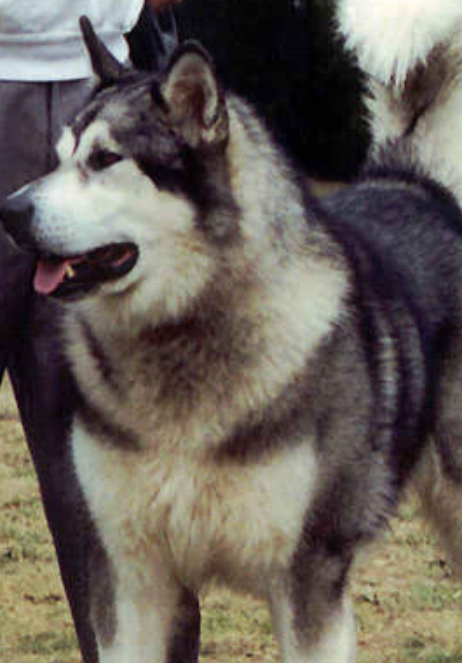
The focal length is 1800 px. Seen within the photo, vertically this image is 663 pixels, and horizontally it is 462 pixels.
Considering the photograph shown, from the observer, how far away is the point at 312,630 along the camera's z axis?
131 inches

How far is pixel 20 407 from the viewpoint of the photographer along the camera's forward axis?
360cm

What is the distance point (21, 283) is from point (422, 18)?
138 cm

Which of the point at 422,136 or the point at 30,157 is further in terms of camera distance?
the point at 422,136

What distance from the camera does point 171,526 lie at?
329 centimetres

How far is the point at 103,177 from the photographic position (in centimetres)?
316

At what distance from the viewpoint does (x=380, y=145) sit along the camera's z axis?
4464mm

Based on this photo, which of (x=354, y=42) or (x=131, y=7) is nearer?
(x=131, y=7)

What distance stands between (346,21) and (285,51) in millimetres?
11878

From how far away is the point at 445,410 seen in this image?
3.89 meters

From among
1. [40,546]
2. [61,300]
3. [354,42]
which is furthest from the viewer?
[40,546]

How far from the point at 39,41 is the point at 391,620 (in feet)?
7.77

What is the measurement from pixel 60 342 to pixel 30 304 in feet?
0.31

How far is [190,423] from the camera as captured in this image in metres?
3.27

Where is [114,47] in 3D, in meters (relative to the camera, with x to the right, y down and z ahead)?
(-0.23, -0.55, 3.51)

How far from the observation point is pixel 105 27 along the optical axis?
3445 millimetres

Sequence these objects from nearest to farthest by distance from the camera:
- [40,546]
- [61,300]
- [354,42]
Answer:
[61,300], [354,42], [40,546]

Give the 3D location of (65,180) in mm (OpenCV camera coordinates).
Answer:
(-288, -262, 3143)

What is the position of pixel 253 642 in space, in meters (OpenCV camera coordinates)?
(0.06, 0.84, 4.88)

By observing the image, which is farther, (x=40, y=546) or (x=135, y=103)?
(x=40, y=546)

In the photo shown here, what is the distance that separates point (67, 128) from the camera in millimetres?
3256

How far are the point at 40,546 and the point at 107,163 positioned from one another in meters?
2.88

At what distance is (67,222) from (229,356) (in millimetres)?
417
